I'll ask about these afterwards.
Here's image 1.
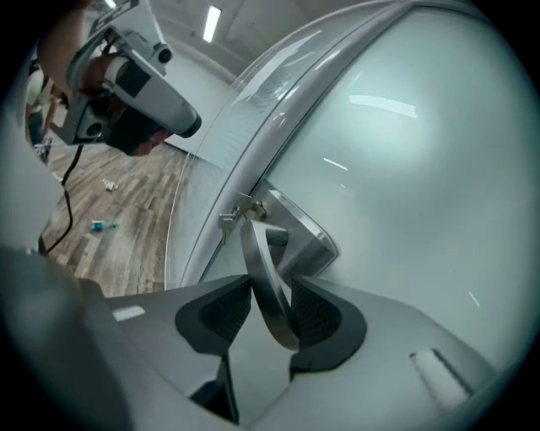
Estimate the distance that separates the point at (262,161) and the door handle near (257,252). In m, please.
About 0.148 m
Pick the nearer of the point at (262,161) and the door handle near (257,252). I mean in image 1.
The door handle near (257,252)
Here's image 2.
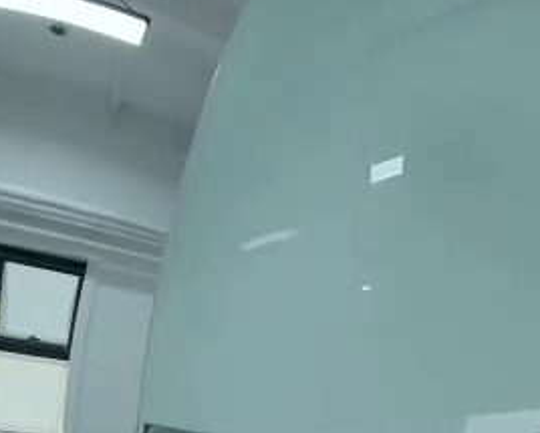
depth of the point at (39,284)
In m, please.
About 2.284 m
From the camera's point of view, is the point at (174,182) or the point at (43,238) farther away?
The point at (174,182)
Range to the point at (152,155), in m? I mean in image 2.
About 2.794 m
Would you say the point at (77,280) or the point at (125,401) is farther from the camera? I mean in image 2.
The point at (77,280)
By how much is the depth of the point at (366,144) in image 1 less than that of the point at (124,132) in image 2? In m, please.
2.639 m
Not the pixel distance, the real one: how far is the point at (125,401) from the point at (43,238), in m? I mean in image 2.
About 1.524 m
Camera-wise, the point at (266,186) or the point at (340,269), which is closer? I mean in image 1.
The point at (340,269)
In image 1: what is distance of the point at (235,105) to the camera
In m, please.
About 0.488 m
